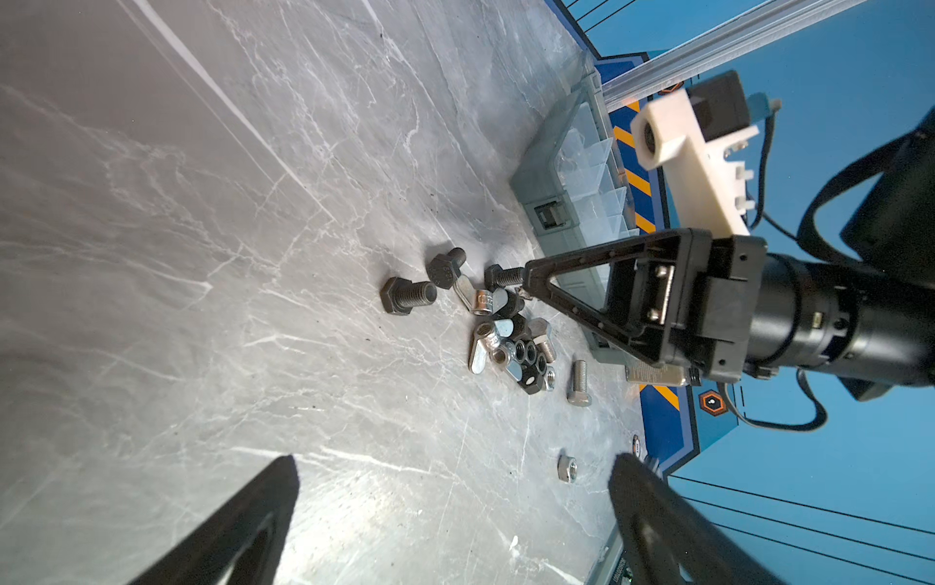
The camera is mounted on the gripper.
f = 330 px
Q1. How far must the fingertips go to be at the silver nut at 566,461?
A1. about 32.6 centimeters

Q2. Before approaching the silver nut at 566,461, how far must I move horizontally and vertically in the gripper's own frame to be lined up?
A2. 12.7 centimeters to the right, 23.8 centimeters down

